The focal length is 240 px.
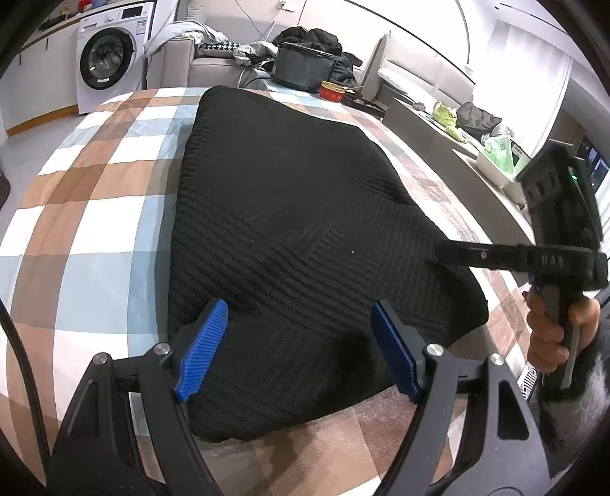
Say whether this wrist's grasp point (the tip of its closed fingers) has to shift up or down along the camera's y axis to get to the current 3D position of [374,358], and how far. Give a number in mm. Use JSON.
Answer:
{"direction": "down", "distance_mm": 41}

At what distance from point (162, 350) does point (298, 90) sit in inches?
48.00

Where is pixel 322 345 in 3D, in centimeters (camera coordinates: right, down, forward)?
(1.5, 6.5, 13.3)

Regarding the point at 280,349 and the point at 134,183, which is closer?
the point at 280,349

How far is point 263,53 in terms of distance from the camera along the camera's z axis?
3.910 feet

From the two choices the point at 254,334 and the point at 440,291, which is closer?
the point at 254,334

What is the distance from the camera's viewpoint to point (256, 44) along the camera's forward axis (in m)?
1.173

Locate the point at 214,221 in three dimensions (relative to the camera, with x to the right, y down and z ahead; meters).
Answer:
(-0.057, -0.013, 0.152)

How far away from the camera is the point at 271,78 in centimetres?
104.7

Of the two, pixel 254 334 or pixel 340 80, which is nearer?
pixel 254 334

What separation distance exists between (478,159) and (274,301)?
68.6 centimetres

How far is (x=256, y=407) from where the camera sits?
96mm

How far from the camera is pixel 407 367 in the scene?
0.068 meters

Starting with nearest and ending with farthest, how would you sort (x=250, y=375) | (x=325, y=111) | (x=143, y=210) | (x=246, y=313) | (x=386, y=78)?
(x=250, y=375) < (x=246, y=313) < (x=143, y=210) < (x=325, y=111) < (x=386, y=78)

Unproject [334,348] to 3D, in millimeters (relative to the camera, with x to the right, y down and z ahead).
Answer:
(22, 67, 134)

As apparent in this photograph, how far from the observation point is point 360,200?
24.1 cm

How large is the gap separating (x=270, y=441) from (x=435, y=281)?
0.615ft

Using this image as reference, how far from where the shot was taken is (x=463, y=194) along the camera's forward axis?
533 millimetres

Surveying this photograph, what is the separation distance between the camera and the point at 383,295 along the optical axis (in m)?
0.168

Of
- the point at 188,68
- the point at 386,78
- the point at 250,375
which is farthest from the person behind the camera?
the point at 386,78

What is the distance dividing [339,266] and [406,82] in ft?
8.826

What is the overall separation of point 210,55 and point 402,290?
1840mm

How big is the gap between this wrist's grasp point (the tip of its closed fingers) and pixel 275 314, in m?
0.019

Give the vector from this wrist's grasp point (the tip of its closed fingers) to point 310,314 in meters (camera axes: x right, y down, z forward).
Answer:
(0.008, 0.012, 0.012)

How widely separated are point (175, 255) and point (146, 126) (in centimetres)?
26.1

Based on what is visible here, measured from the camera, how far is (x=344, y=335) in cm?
14.0

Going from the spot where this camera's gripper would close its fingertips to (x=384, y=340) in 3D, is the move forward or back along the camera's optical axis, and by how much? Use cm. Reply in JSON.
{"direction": "back", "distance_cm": 3.5}
